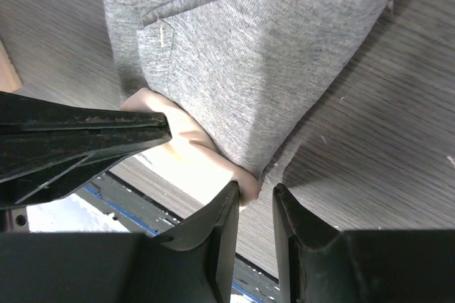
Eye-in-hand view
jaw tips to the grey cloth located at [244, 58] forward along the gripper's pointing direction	0.6 centimeters
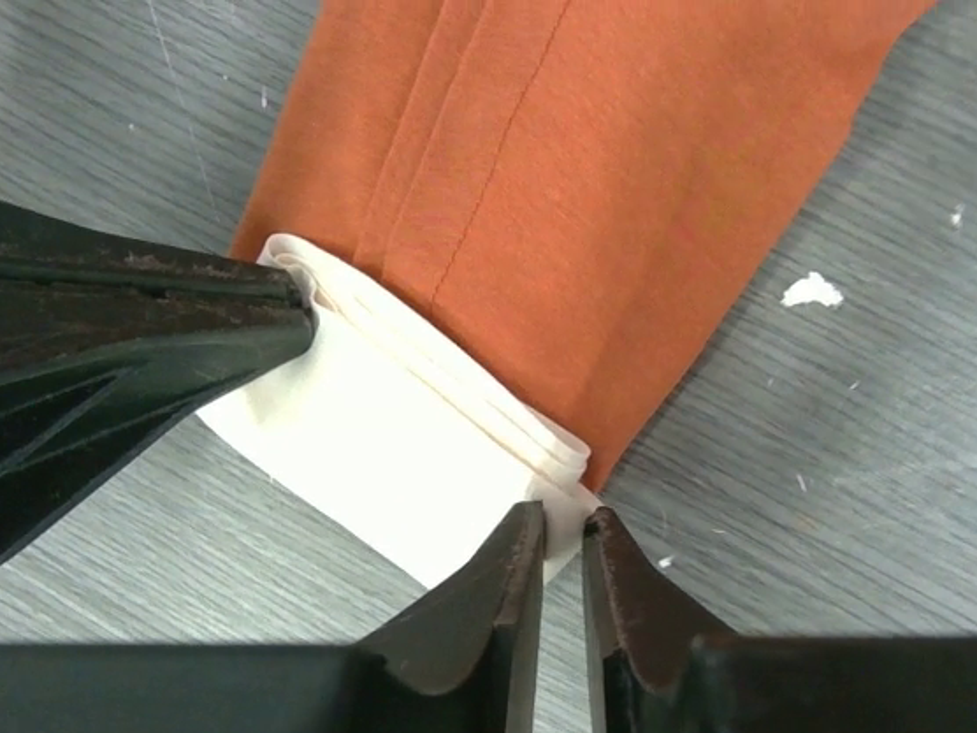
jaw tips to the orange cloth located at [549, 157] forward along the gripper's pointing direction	4.6 centimeters
